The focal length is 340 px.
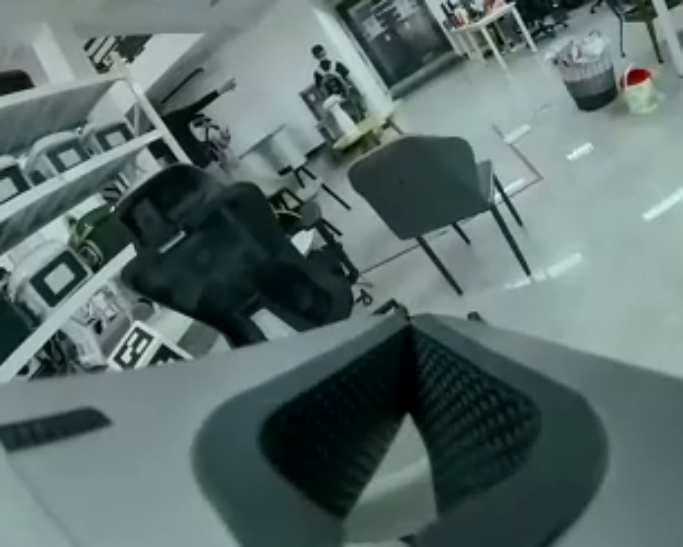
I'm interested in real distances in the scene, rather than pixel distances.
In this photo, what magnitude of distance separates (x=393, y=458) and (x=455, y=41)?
5.194 metres

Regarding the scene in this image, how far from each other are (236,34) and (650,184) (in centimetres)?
528.8

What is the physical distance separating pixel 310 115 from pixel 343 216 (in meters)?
2.195

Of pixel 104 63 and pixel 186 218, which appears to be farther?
pixel 104 63

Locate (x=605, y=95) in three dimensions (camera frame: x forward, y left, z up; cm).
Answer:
(156.9, -173.1, 105.4)

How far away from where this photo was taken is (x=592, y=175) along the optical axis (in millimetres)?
1391

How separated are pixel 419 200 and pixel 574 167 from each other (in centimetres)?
111.9

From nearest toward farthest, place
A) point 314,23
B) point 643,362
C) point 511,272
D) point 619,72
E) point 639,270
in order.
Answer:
point 643,362
point 639,270
point 511,272
point 619,72
point 314,23

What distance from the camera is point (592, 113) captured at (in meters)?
1.703

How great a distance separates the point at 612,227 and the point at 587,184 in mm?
367

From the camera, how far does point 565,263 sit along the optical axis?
122.5cm

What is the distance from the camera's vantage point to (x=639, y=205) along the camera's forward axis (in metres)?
1.087

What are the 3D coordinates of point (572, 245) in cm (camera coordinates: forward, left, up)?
(124.9, -96.4, 6.1)

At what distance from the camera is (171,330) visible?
1.614 m

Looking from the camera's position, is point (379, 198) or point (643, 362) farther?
point (379, 198)

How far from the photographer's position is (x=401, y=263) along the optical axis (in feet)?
6.815

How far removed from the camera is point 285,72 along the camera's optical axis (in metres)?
4.327

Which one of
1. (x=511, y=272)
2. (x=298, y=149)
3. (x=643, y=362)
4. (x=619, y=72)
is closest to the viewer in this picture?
(x=643, y=362)

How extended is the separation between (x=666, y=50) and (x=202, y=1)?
5.053 meters

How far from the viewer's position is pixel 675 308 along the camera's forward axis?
79.2cm

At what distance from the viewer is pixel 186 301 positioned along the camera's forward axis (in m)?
1.107

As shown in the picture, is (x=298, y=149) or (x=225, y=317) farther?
(x=298, y=149)

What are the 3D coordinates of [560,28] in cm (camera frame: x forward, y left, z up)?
(334.5, -319.2, 340.2)
